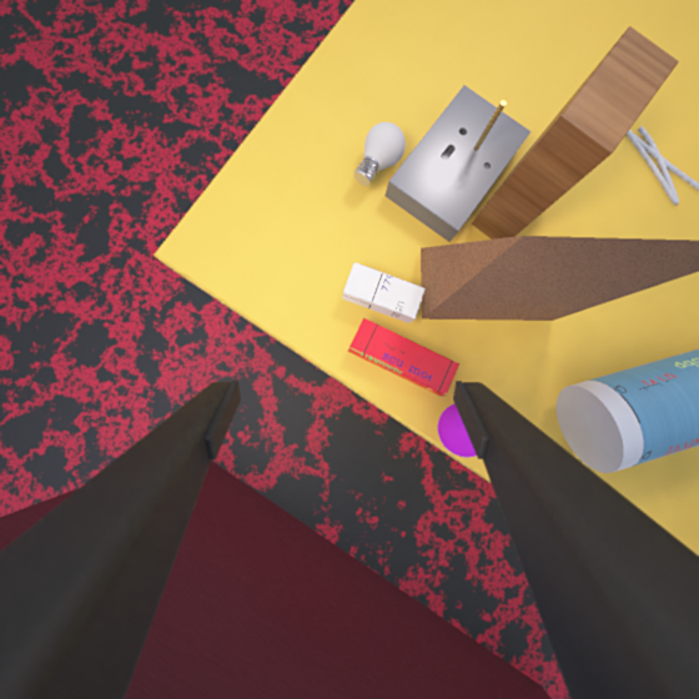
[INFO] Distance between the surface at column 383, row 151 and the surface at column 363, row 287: 0.12 m
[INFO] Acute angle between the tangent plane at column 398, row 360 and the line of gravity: 90°
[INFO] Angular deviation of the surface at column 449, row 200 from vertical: 90°
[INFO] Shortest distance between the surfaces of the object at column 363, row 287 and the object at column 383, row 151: 0.07 m
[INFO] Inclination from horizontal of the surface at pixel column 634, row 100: 0°
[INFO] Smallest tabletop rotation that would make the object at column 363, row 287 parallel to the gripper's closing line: 20°
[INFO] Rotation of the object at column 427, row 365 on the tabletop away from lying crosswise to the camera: 26°
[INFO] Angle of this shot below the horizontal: 82°
